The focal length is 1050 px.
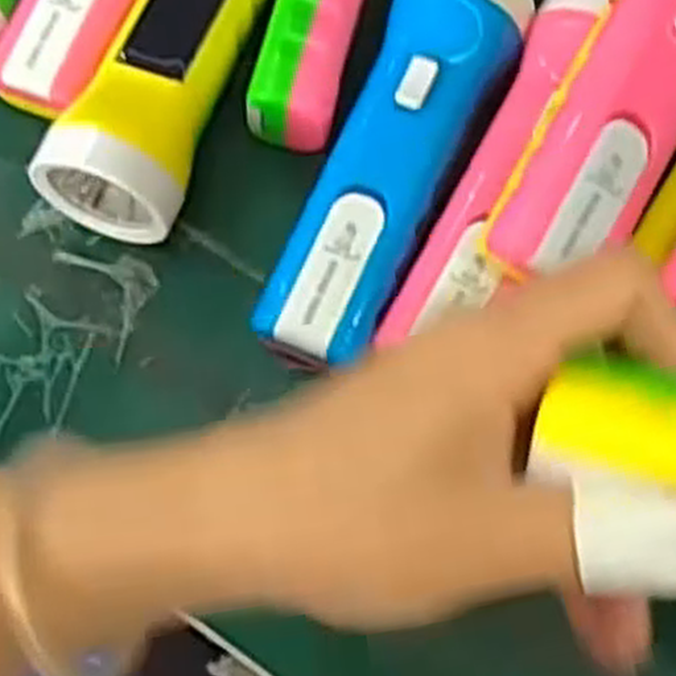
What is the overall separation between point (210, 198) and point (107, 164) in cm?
4.8

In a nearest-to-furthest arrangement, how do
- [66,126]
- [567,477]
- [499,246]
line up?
[567,477]
[499,246]
[66,126]

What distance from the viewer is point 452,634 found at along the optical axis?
1.189 ft

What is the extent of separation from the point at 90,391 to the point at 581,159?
19.4cm

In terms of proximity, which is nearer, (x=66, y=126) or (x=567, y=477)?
(x=567, y=477)

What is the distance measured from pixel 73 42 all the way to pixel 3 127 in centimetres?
4.8

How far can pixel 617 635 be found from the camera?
25.0 centimetres

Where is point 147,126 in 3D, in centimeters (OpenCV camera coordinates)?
(-6.8, -7.6, 37.5)

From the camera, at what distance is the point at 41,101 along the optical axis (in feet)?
1.287

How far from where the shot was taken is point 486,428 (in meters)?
0.226

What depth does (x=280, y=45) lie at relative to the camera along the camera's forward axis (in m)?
0.381

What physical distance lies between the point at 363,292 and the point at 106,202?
10.3 centimetres

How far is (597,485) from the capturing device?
0.718 feet

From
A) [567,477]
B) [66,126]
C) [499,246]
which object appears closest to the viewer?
[567,477]

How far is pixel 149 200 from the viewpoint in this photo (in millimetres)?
375

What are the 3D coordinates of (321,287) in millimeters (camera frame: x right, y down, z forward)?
(-6, -18, 364)

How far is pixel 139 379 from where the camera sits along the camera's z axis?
0.391 meters

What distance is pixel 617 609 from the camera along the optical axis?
250mm

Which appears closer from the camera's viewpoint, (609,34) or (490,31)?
(609,34)

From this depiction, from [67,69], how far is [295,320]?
133mm

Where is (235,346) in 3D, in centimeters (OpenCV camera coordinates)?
(-3.8, 0.3, 39.7)

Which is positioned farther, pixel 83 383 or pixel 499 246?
pixel 83 383
